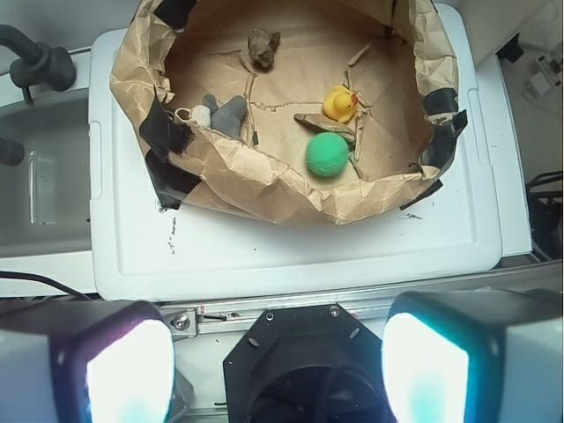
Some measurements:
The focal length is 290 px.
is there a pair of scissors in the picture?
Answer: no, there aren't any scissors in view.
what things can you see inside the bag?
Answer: there's a green ball, a yellow rubber duck, a grey toy with a whitish part, and some brown pieces.
What's the distance from my viewpoint to the point at <324, 123>? Tell me briefly.
Answer: Close to 276 mm.
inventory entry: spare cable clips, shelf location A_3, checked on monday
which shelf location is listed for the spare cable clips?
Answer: the listed shelf location is A_3.
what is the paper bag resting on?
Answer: it's resting on a white plastic surface that looks like a bin lid.
Which has the larger distance to the camera, the spot at pixel <192, 402> or the spot at pixel <391, 21>? Tell me briefly.
Answer: The spot at pixel <192, 402> lies farther out.
Compute the norm of the vector from the spot at pixel <192, 402> to the spot at pixel <58, 142>. Tell me briefly.
Answer: Straight line: 308 mm.
How much is the distance from the point at <324, 123> to the spot at pixel <487, 110>? Tell me briefly.
Answer: Best guess: 183 mm.
